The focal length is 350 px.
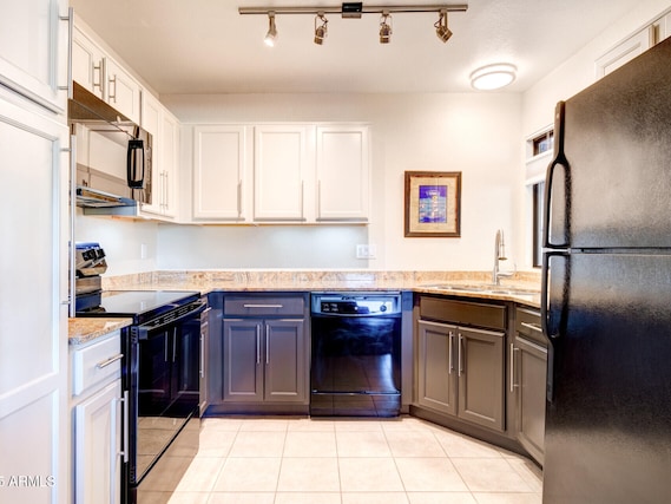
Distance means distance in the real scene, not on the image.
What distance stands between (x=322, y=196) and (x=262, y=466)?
1852 mm

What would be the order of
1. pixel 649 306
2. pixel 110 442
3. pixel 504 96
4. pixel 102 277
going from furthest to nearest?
1. pixel 504 96
2. pixel 102 277
3. pixel 110 442
4. pixel 649 306

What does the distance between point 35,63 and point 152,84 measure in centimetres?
219

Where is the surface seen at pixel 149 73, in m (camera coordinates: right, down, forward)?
(-1.44, -1.38, 2.79)

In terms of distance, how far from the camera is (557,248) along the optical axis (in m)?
1.17

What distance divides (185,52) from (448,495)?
312cm

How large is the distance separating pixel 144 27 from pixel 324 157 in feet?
4.53

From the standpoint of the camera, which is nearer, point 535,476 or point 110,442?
point 110,442

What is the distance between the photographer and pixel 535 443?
5.92ft

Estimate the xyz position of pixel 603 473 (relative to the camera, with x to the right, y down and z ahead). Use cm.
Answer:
(75, 62, 96)

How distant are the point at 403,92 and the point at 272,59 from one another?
1162 millimetres

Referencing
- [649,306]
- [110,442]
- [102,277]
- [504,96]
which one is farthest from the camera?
[504,96]

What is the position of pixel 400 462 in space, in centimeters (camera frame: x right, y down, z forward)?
(37, 120, 199)

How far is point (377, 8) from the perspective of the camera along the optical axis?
1979 millimetres

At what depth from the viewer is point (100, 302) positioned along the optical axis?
6.01 feet

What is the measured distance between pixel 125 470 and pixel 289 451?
3.07 feet

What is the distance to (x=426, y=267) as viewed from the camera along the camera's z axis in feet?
10.1

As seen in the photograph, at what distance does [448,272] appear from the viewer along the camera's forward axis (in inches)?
119

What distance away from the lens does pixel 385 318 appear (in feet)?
8.16

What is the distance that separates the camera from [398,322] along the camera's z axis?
8.19 ft

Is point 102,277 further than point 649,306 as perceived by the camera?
Yes

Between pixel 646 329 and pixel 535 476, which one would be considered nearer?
pixel 646 329

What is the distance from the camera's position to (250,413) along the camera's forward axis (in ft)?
8.42
